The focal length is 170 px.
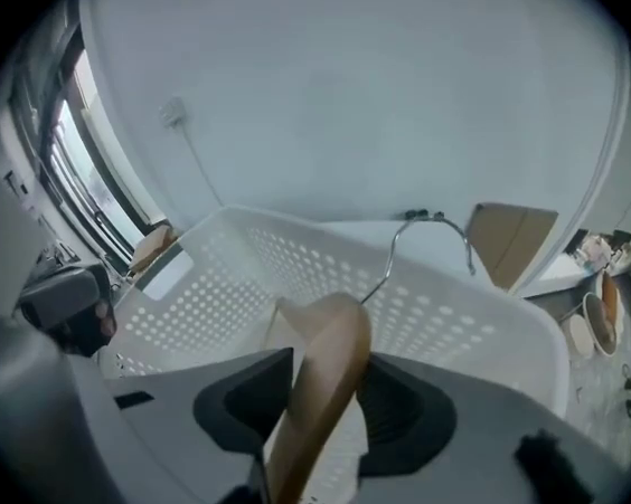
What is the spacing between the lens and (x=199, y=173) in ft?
1.944

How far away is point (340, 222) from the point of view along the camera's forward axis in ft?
1.732

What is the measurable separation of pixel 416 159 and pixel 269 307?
0.606 m

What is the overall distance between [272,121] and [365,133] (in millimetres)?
284

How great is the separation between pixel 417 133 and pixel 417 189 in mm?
193

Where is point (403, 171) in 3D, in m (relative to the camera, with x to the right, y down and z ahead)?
(0.289, -0.275, 0.499)

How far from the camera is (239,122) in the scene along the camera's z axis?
45.6cm

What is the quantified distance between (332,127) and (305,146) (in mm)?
102

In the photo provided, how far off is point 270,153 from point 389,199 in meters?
0.450

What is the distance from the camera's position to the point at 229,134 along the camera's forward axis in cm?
48.6

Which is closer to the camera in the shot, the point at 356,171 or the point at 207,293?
the point at 207,293

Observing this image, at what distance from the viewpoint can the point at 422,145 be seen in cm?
42.6

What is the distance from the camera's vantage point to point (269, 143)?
0.502 m

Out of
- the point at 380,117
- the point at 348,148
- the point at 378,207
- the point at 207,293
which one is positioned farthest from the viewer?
the point at 378,207

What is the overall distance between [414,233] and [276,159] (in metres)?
0.493

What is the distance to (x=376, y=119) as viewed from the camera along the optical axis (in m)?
0.405

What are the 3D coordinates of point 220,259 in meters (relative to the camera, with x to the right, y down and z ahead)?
(-0.142, 0.010, 0.238)

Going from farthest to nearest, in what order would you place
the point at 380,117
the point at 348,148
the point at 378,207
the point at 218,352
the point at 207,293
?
the point at 378,207 → the point at 348,148 → the point at 380,117 → the point at 218,352 → the point at 207,293

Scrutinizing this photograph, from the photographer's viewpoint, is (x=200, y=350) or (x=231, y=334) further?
(x=231, y=334)

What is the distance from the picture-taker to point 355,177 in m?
0.545

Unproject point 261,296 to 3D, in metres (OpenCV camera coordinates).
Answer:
(-0.105, 0.085, 0.310)

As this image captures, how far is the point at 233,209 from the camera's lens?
0.218 metres

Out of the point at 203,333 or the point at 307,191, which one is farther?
the point at 307,191
